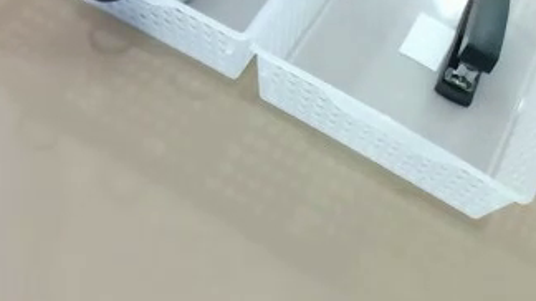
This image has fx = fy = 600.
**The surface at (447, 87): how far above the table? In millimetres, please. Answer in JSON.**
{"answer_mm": 16}

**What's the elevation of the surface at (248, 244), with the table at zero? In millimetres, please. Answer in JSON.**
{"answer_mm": 0}

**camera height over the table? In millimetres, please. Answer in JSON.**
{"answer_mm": 402}

